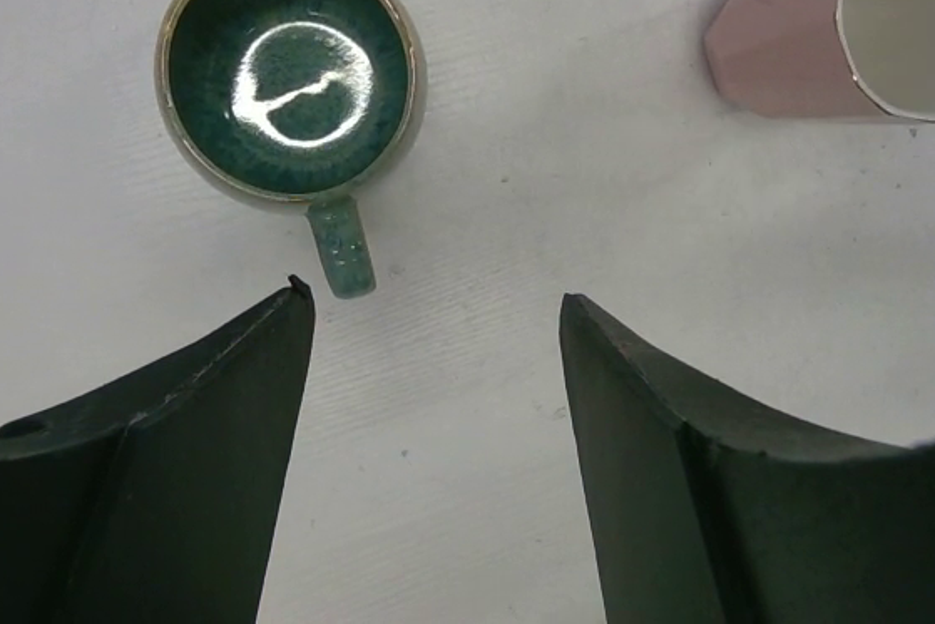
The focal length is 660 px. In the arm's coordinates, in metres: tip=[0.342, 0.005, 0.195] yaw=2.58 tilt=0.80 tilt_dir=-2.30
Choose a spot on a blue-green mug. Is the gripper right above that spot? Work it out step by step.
Blue-green mug: at (293, 59)
Going straight down, the gripper lands at: (390, 227)
Offset right in the picture ≈ -0.044 m
Offset up in the picture ≈ 0.080 m
Picture right, in the arm's axes = (cos(yaw), sin(yaw)) = (cos(2.58), sin(2.58)) = (-0.846, 0.533)
Picture up, in the arm's axes = (-sin(yaw), cos(yaw)) = (-0.533, -0.846)
Move = offset right × picture right + offset up × picture up = -0.044 × (-0.846, 0.533) + 0.080 × (-0.533, -0.846) = (-0.005, -0.091) m
New position = tip + move = (0.342, 0.005) + (-0.005, -0.091) = (0.337, -0.086) m
Distance to move = √((-0.005)² + (-0.091)²) = 0.091 m
Lined up (within 0.02 m)? 0.091 ≥ 0.02, so no
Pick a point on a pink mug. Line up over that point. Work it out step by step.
Pink mug: at (868, 22)
Going straight down, the gripper lands at: (390, 227)
Offset right in the picture ≈ 0.223 m
Offset up in the picture ≈ 0.100 m
Picture right, in the arm's axes = (cos(yaw), sin(yaw)) = (cos(2.58), sin(2.58)) = (-0.846, 0.533)
Picture up, in the arm's axes = (-sin(yaw), cos(yaw)) = (-0.533, -0.846)
Move = offset right × picture right + offset up × picture up = 0.223 × (-0.846, 0.533) + 0.100 × (-0.533, -0.846) = (-0.242, 0.034) m
New position = tip + move = (0.342, 0.005) + (-0.242, 0.034) = (0.100, 0.039) m
Distance to move = √((-0.242)² + 0.034²) = 0.244 m
Lined up before moving (within 0.02 m)? 0.244 ≥ 0.02, so no
